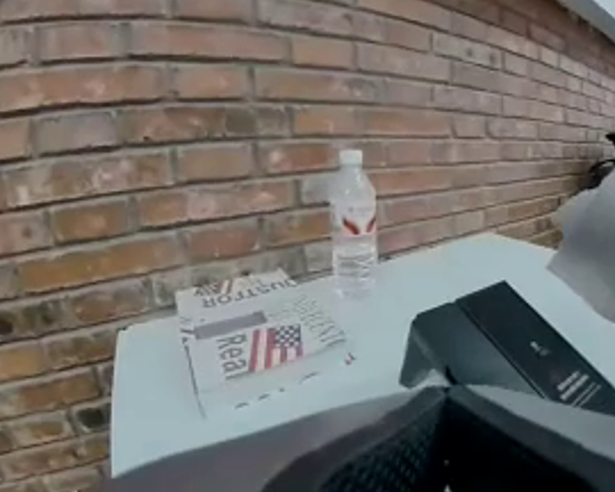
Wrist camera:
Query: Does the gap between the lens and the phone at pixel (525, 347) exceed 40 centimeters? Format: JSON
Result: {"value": false}
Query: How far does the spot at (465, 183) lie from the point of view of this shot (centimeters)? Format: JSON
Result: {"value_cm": 73.8}
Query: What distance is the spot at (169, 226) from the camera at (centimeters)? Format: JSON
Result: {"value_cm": 53.0}
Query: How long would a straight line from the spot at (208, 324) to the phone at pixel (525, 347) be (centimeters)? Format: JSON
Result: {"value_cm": 36.3}
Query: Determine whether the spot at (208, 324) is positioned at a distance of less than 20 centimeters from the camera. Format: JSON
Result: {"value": false}
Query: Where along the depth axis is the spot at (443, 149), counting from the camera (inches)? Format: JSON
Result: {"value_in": 27.1}
